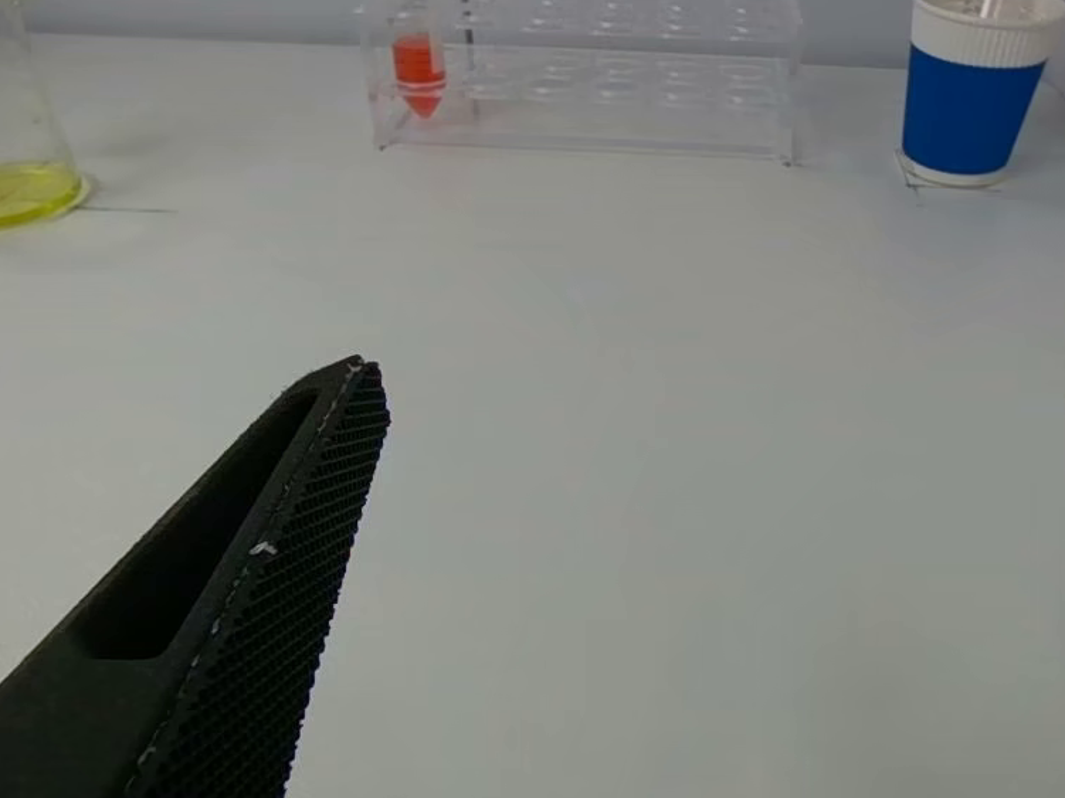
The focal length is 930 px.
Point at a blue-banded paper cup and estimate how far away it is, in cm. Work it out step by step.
Position in the image: (979, 54)
Endpoints: (974, 185), (989, 17)
Apparent span = sqrt((989 - 974)^2 + (185 - 17)^2) = 169 px
Real span: about 8.9 cm
Depth = focal length * real span / apparent span = 930 * 8.9 / 169 = 49.0 cm
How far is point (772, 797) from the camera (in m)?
0.225
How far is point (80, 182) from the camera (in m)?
0.458
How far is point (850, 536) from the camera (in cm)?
29.6
